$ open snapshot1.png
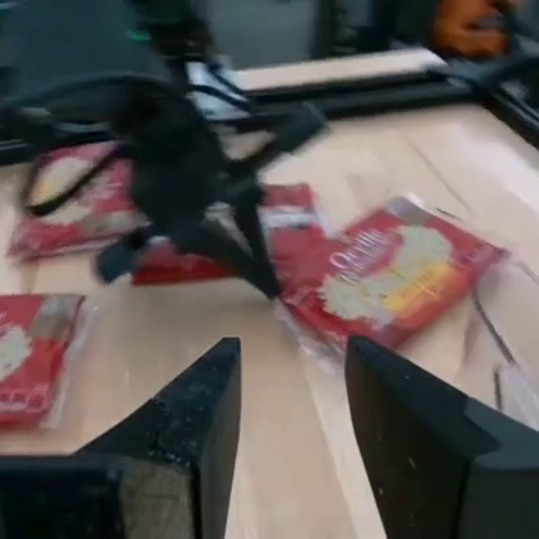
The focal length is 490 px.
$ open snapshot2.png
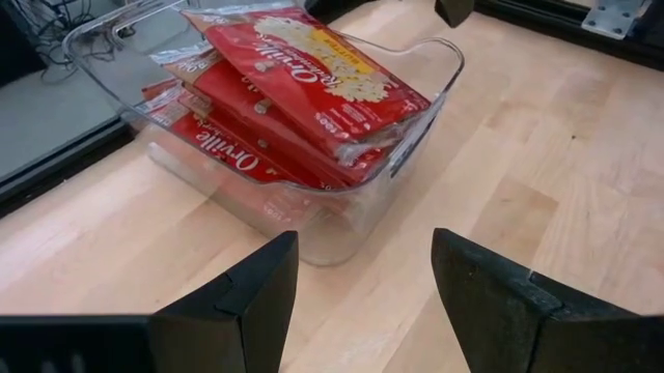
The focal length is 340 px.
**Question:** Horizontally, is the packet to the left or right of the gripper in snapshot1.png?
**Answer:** left

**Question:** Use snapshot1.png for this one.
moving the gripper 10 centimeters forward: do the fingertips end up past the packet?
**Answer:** no

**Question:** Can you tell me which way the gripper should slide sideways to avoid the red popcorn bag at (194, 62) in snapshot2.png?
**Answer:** right

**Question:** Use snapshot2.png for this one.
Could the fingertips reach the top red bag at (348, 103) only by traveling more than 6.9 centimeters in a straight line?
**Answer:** yes

